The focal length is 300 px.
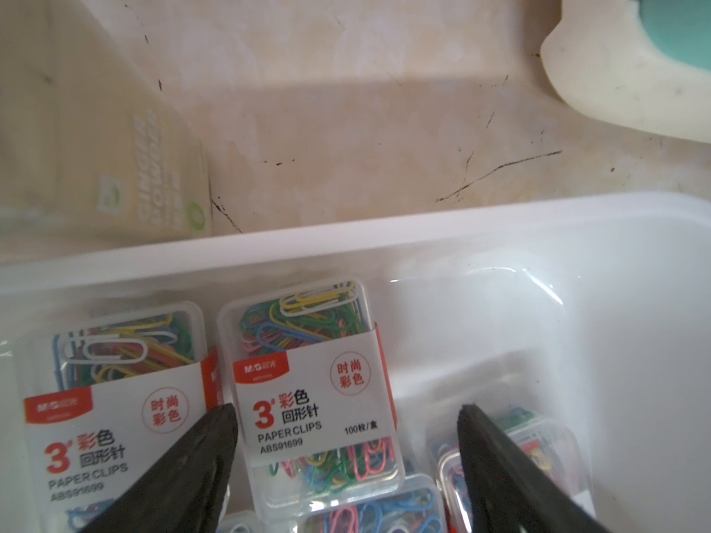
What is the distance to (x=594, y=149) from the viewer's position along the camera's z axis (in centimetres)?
13.5

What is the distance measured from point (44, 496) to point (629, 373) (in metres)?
0.20

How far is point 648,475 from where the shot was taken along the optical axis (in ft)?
0.39

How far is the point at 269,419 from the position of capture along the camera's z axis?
90mm

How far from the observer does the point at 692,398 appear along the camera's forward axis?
0.346 ft

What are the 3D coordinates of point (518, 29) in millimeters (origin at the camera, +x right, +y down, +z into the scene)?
(73, -100, 136)

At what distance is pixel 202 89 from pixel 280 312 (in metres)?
0.09

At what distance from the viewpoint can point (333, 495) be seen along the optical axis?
0.310ft

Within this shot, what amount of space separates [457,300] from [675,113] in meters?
0.11

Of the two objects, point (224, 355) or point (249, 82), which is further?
point (249, 82)

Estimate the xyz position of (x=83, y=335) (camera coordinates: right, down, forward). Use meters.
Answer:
(-0.080, 0.019, 0.084)

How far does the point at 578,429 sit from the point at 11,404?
0.735ft

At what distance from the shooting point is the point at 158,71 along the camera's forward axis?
110 millimetres

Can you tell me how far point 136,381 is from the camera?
0.08 m

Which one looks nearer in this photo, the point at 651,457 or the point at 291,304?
the point at 291,304

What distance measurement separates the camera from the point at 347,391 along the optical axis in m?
0.09

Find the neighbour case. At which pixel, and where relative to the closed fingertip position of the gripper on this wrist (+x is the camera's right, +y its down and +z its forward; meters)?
(114, 415), offset (-0.064, -0.008, -0.013)
